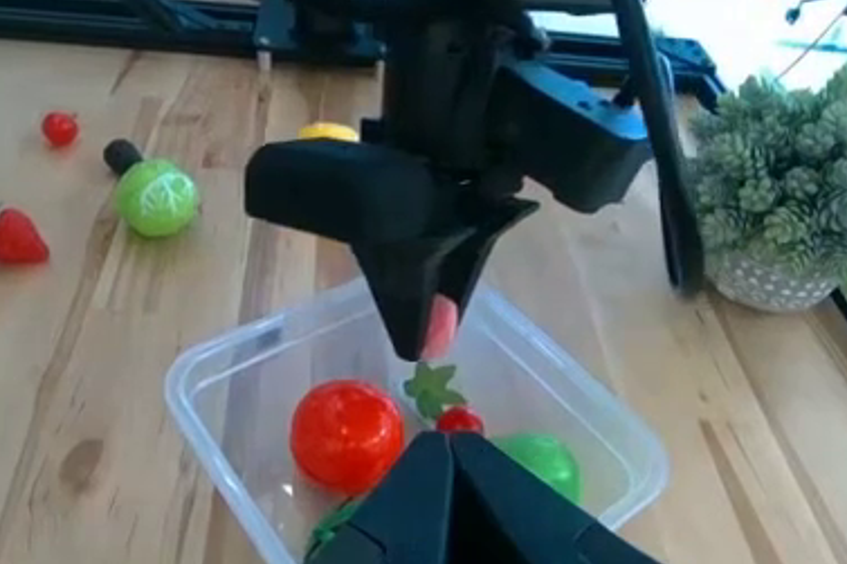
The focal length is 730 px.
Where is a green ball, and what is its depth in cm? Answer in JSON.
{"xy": [156, 192], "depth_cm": 45.7}
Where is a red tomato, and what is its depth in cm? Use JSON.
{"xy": [344, 439], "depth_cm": 33.2}
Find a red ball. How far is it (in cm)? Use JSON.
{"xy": [61, 122], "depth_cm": 53.8}
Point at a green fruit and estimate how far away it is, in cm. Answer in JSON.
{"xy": [540, 450], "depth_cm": 32.0}
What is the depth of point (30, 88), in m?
0.596
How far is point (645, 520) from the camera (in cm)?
37.5
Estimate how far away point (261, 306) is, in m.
0.449
